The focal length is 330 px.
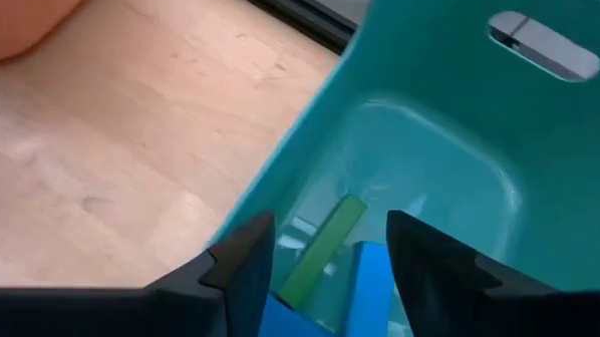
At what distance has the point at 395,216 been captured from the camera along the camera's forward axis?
0.100m

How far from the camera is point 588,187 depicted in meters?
0.199

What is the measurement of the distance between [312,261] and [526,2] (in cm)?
18.4

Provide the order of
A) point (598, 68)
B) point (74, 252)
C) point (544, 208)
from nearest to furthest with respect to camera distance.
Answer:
point (598, 68)
point (74, 252)
point (544, 208)

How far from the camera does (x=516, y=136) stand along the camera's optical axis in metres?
0.229

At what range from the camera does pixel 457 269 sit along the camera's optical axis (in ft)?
0.215

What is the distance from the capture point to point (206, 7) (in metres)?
0.268

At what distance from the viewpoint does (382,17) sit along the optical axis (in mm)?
173

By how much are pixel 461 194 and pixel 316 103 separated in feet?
0.469

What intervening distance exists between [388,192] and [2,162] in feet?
0.867

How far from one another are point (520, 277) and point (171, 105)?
0.234 metres

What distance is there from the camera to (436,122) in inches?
9.95

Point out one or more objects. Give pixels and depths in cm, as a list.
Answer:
- teal bin (429, 114): 25.2 cm
- blue block (372, 284): 19.5 cm
- green block (322, 250): 20.8 cm

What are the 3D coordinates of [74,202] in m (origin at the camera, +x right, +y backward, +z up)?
(-0.148, -0.212, -0.022)

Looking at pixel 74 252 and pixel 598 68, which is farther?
pixel 74 252

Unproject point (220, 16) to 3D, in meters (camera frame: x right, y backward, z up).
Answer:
(-0.066, -0.267, 0.126)

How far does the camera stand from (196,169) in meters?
0.228

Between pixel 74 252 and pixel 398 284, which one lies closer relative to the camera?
pixel 398 284
